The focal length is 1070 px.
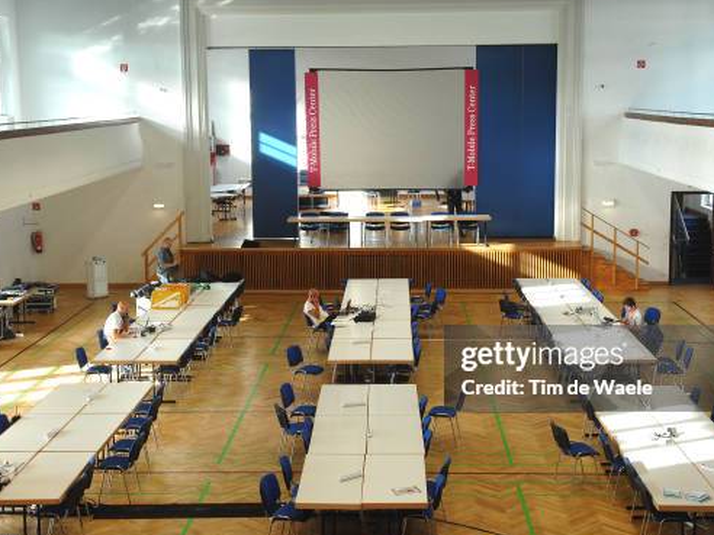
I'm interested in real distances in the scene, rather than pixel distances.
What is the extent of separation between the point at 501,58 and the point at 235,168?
11.9 m

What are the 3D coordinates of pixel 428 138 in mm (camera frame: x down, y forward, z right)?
(-3252, 26935, 1809)

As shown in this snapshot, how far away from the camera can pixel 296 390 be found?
1744 cm

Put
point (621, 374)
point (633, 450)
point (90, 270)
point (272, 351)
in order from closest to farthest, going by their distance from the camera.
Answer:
point (633, 450) → point (621, 374) → point (272, 351) → point (90, 270)

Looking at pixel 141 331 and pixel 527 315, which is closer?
pixel 141 331

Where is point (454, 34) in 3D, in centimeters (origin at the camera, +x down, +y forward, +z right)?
(-564, 2583, 237)

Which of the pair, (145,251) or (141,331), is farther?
(145,251)

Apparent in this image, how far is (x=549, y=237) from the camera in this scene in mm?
27032

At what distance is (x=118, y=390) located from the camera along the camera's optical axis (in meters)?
14.1

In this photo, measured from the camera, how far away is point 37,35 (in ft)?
85.2

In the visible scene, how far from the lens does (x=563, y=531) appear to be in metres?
12.0

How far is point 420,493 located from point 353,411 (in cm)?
264

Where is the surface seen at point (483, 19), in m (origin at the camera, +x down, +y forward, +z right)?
(-5.99, 25.81, 3.06)

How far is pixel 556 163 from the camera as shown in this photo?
87.0ft

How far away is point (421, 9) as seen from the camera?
25804 millimetres

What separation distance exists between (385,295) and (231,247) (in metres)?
6.87

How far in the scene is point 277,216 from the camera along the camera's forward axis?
2747 centimetres

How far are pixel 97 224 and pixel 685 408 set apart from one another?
56.4 ft

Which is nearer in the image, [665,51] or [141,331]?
[141,331]

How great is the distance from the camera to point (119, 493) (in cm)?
1325

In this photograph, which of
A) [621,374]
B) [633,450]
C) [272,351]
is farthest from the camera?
[272,351]

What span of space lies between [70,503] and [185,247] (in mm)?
14891

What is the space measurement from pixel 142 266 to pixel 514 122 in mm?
9969
